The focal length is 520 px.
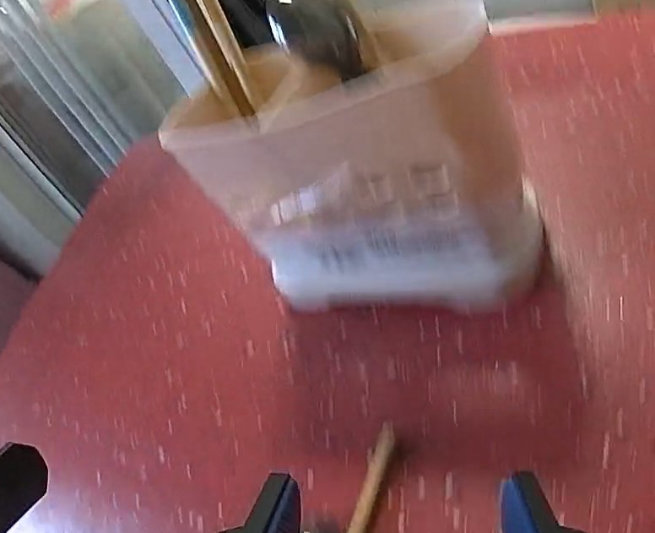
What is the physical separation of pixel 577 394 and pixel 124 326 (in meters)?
0.343

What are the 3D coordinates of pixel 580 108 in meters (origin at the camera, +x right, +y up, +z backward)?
(0.174, 0.120, -0.328)

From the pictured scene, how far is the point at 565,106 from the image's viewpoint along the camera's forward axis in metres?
0.336

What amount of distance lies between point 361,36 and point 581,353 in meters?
0.179

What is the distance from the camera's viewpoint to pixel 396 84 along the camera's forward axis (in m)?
0.171

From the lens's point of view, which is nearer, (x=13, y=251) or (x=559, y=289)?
(x=559, y=289)

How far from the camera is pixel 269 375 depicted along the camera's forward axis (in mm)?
288

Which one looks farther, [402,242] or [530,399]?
[402,242]

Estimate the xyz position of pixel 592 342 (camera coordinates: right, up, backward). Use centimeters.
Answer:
(11.8, -3.1, -20.9)

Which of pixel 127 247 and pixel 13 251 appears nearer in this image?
pixel 127 247

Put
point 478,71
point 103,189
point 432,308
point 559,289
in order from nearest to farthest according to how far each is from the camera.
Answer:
point 478,71 < point 559,289 < point 432,308 < point 103,189

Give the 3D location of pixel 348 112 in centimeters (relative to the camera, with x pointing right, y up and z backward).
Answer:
(0.6, 5.7, -18.6)

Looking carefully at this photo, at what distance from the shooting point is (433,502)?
0.641 ft

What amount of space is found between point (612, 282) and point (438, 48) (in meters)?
0.139

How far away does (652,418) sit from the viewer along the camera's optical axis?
6.78 inches

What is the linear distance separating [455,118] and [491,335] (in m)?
0.109

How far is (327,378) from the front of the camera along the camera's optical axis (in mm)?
267

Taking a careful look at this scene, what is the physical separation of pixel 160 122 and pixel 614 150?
80.1cm

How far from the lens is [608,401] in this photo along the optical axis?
0.187 meters

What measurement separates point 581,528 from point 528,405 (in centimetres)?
5.9

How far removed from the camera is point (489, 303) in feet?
0.805

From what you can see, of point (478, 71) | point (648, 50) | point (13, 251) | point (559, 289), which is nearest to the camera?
point (478, 71)

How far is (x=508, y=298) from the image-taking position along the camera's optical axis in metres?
0.241
